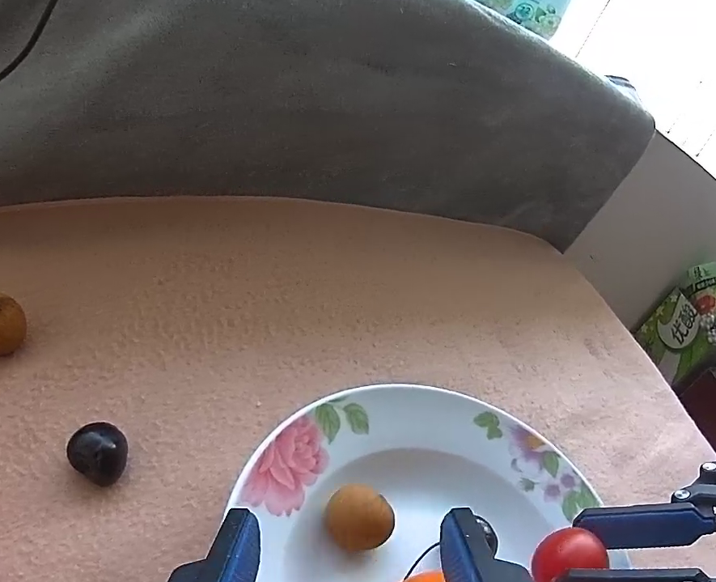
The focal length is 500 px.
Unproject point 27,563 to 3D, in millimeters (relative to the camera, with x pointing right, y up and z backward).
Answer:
(-116, -88, -125)

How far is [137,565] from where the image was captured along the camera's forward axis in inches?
5.62

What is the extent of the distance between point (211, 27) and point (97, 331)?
162mm

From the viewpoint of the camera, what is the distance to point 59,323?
0.21 metres

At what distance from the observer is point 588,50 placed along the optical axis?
1.27 meters

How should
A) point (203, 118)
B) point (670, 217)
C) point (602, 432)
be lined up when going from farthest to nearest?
point (670, 217) > point (602, 432) > point (203, 118)

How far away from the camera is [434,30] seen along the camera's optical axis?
0.28 m

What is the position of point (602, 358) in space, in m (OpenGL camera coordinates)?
(0.203, -0.049, -0.376)

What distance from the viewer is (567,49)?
4.188 ft

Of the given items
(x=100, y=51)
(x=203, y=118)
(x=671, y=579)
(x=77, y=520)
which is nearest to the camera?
(x=671, y=579)

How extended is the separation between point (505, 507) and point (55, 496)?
0.19 m

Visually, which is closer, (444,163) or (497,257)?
(444,163)

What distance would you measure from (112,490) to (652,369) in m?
0.43

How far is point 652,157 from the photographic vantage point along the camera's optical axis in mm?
469

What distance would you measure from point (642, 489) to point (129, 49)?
392mm

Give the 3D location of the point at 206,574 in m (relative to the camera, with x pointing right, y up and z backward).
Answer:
(-0.029, -0.053, -0.081)

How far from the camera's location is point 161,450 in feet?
0.60

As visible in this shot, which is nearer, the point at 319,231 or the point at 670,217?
the point at 319,231

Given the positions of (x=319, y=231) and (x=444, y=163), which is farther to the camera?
(x=444, y=163)

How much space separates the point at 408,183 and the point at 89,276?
0.24 m

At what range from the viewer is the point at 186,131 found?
0.841 feet

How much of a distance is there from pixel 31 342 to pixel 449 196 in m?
0.32

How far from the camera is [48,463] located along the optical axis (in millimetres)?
158
